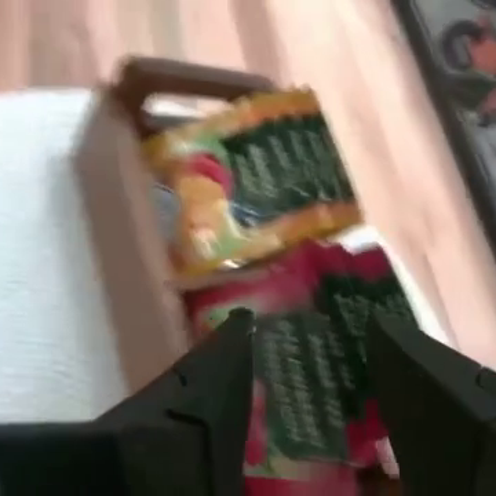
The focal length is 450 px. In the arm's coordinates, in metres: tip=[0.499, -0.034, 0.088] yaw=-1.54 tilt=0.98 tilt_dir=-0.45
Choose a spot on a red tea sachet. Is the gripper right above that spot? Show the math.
Red tea sachet: pixel (301, 379)
Where the gripper would land: (158, 385)
Offset right in the picture ≈ 0.020 m
Offset up in the picture ≈ -0.006 m
Picture right, in the arm's axes = (cos(yaw), sin(yaw)) = (cos(-1.54), sin(-1.54)) = (0.031, -1.000)
Picture up, in the arm's axes = (-sin(yaw), cos(yaw)) = (1.000, 0.031)
Move = offset right × picture right + offset up × picture up = 0.020 × (0.031, -1.000) + (-0.006) × (1.000, 0.031) = (-0.005, -0.020) m
Goal = tip + move = (0.499, -0.034) + (-0.005, -0.020) = (0.494, -0.054) m
Distance to move = √((-0.005)² + (-0.020)²) = 0.021 m
Lined up (within 0.02 m)? 0.021 ≥ 0.02, so no
